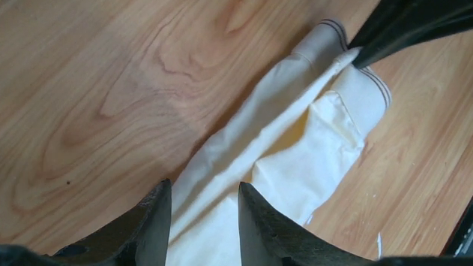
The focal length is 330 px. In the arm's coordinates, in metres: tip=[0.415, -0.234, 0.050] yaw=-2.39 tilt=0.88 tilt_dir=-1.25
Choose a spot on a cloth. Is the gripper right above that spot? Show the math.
Cloth: at (286, 147)
Spot straight below the gripper: (177, 175)
Error right in the picture ≈ 0.064 m
Error up in the picture ≈ 0.014 m
Picture right, in the arm's axes = (cos(yaw), sin(yaw)) = (cos(-2.39), sin(-2.39)) = (-0.731, -0.683)
Picture up, in the arm's axes = (-sin(yaw), cos(yaw)) = (0.683, -0.731)
Move = error right × picture right + error up × picture up = 0.064 × (-0.731, -0.683) + 0.014 × (0.683, -0.731) = (-0.037, -0.054) m
New position = tip + move = (0.415, -0.234) + (-0.037, -0.054) = (0.378, -0.288) m
Distance to move = √((-0.037)² + (-0.054)²) = 0.065 m
Lined up (within 0.02 m)? 0.065 ≥ 0.02, so no
